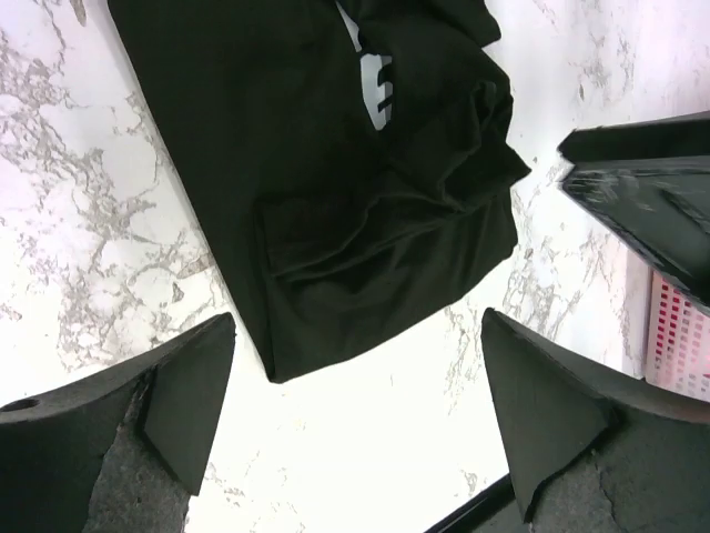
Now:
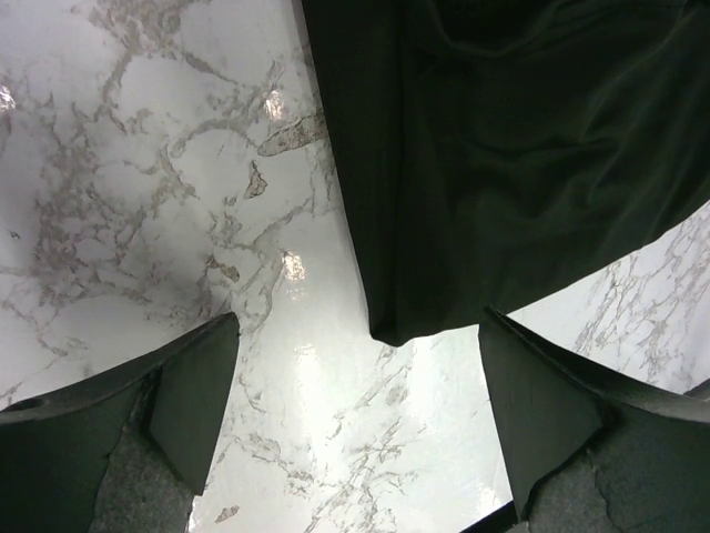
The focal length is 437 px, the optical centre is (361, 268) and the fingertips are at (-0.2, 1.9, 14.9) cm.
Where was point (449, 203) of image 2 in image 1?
[297, 290]
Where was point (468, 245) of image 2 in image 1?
[314, 315]
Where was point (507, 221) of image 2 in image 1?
[339, 298]
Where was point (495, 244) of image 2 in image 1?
[334, 313]
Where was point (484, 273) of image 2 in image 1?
[329, 332]
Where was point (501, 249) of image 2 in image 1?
[340, 315]
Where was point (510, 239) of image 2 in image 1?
[345, 308]
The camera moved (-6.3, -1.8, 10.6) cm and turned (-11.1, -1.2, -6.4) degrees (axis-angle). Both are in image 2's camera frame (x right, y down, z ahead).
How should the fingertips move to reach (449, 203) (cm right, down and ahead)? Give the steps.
Match in image 1: (297, 290)
Lens distortion: small
Corrected for the turn = (297, 290) rotated by (11.1, 1.2, 6.4) degrees = (308, 198)
Disparity in x = 308 - 449 = -141 px
Pixels from centre = 308 - 361 = -53 px
Depth = (focal length × move right - pixels from centre × move ahead) / disparity = (437 × (-6.3) - (-53) × 10.6) / (-141) = (-2753.1 - (-561.8)) / (-141) = -2191.3 / (-141) = 15.5 cm
Right of the camera = (x - centre x) × depth / focal length = (449 - 361) × 15.5 / 437 = 3.1 cm
Down from the camera = (y - centre y) × depth / focal length = (203 - 268) × 15.5 / 437 = -2.3 cm
Offset = (right, down, depth) - fingertips = (3.1, -2.3, 15.5) - (-0.2, 1.9, 14.9) = (3.3, -4.2, 0.6) cm
Between the fingers? no
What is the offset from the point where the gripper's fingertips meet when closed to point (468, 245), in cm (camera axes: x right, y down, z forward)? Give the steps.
Match in image 1: (314, 315)
Lens distortion: small
Corrected for the turn = (314, 315) rotated by (11.1, 1.2, 6.4) degrees = (323, 225)
Disparity in x = 323 - 468 = -145 px
Pixels from centre = 323 - 361 = -38 px
Depth = (focal length × move right - pixels from centre × move ahead) / disparity = (437 × (-6.3) - (-38) × 10.6) / (-145) = (-2753.1 - (-402.8)) / (-145) = -2350.3 / (-145) = 16.2 cm
Right of the camera = (x - centre x) × depth / focal length = (468 - 361) × 16.2 / 437 = 4.0 cm
Down from the camera = (y - centre y) × depth / focal length = (245 - 268) × 16.2 / 437 = -0.9 cm
Offset = (right, down, depth) - fingertips = (4.0, -0.9, 16.2) - (-0.2, 1.9, 14.9) = (4.2, -2.8, 1.3) cm
Between the fingers? no
